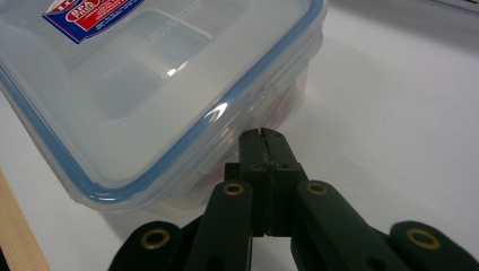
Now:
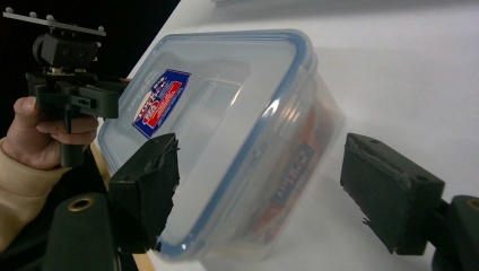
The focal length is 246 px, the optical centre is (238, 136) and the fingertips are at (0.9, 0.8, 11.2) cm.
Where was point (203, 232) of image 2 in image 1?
[163, 177]
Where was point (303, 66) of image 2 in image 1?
[315, 22]
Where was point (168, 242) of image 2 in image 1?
[100, 183]
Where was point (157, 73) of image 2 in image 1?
out of view
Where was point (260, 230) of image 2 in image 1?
[205, 189]
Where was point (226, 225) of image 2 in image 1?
[193, 175]
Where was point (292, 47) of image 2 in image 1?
[306, 1]
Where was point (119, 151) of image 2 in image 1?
[7, 48]
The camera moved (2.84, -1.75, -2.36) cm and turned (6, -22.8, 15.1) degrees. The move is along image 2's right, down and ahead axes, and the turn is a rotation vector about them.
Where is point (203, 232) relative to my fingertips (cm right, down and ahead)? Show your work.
Match in image 1: (163, 177)
Lens distortion: small
Corrected for the turn = (163, 177) rotated by (-6, 22.8, -15.1) degrees = (278, 208)
Parallax in x = 278 - 203 = 75 px
Pixels from centre = 278 - 238 = 40 px
Depth = (focal length × move right - pixels from centre × move ahead) / parallax = (246 × 2.84 - 40 × (-2.36)) / 75 = (698.64 - (-94.4)) / 75 = 793.04 / 75 = 10.6 cm
Right of the camera = (x - centre x) × depth / focal length = (203 - 238) × 10.6 / 246 = -1.5 cm
Down from the camera = (y - centre y) × depth / focal length = (232 - 136) × 10.6 / 246 = 4.1 cm
Offset = (right, down, depth) - fingertips = (-1.5, 4.1, 10.6) - (0.9, 0.8, 11.2) = (-2.4, 3.3, -0.6) cm
Between the fingers? no
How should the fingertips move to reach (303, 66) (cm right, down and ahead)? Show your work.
Match in image 1: (315, 22)
Lens distortion: small
Corrected for the turn = (315, 22) rotated by (-6, 22.8, -15.1) degrees = (398, 0)
Parallax in x = 398 - 303 = 95 px
Pixels from centre = 398 - 238 = 160 px
Depth = (focal length × move right - pixels from centre × move ahead) / parallax = (246 × 2.84 - 160 × (-2.36)) / 95 = (698.64 - (-377.6)) / 95 = 1076.24 / 95 = 11.3 cm
Right of the camera = (x - centre x) × depth / focal length = (303 - 238) × 11.3 / 246 = 3.0 cm
Down from the camera = (y - centre y) × depth / focal length = (66 - 136) × 11.3 / 246 = -3.2 cm
Offset = (right, down, depth) - fingertips = (3.0, -3.2, 11.3) - (0.9, 0.8, 11.2) = (2.1, -4.0, 0.1) cm
Between the fingers? no
